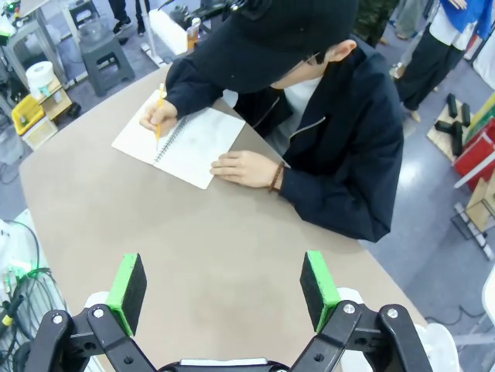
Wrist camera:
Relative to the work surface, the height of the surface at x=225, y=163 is 3.5 cm.
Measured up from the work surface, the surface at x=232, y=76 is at 29.1 cm.
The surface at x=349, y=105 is 18.7 cm above the work surface.
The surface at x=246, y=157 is 5.8 cm above the work surface.
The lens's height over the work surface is 55.5 cm.
